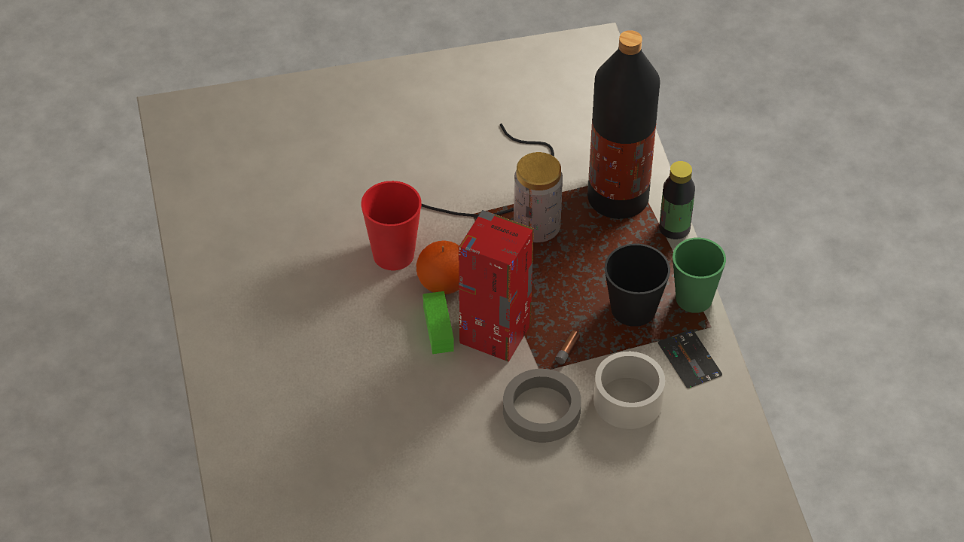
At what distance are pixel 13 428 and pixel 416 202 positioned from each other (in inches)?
43.26

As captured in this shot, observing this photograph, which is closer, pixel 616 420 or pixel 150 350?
pixel 616 420

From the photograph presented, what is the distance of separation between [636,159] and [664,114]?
1.230m

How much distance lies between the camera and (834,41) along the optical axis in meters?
4.239

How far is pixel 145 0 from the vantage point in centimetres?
431.2

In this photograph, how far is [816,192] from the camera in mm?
3980

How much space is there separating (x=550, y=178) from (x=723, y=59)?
4.673 feet

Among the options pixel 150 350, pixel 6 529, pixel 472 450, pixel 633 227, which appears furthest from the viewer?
pixel 150 350

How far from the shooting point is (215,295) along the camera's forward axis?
2.897 meters

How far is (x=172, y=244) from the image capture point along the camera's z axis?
9.697 ft

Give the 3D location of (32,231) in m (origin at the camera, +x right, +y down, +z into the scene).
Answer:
(-0.833, -0.073, 3.913)

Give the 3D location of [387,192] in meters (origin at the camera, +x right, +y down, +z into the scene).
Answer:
(-0.130, -0.108, 2.897)

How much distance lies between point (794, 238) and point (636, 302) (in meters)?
1.166

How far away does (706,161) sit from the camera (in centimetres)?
403.0

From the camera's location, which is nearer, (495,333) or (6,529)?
(495,333)

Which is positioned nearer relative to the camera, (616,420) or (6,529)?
(616,420)

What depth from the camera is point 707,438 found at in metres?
2.746

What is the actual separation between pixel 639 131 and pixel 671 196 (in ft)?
0.357

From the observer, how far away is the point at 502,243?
2692 mm

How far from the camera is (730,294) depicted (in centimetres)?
382.1

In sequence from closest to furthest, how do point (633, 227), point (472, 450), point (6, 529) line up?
point (472, 450) < point (633, 227) < point (6, 529)

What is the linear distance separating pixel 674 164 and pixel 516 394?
0.394 meters

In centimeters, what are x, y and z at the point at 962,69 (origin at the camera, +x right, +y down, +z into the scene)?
(95.4, -40.0, 419.0)
